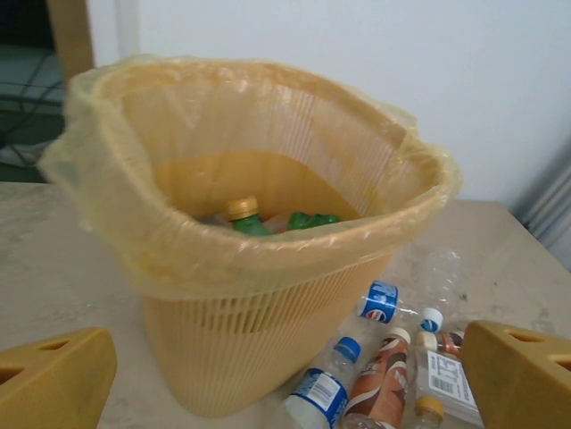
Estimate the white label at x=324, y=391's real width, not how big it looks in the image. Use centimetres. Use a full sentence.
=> To fit around the white label at x=324, y=391, the fingers should spread 2.4 centimetres.
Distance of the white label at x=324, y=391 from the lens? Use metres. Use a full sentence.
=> The white label at x=324, y=391 sits 0.371 metres from the camera.
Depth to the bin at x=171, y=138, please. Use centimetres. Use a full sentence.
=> Looking through the camera, the bin at x=171, y=138 is about 35.8 centimetres away.
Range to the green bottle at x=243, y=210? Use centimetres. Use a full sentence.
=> In this image, the depth of the green bottle at x=243, y=210 is roughly 34.2 centimetres.
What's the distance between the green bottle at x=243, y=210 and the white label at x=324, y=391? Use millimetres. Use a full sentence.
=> The green bottle at x=243, y=210 and the white label at x=324, y=391 are 212 millimetres apart.
